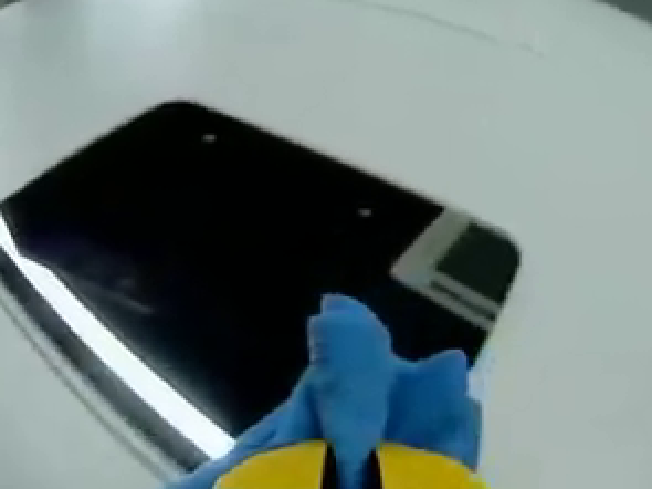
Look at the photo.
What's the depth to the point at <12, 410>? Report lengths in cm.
13 cm
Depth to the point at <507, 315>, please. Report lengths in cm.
17 cm
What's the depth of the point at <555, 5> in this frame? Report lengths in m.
0.64 m
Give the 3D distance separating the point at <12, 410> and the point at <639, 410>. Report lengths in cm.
23 cm
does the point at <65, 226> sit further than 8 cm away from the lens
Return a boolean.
true
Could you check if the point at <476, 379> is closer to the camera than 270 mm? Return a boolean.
true
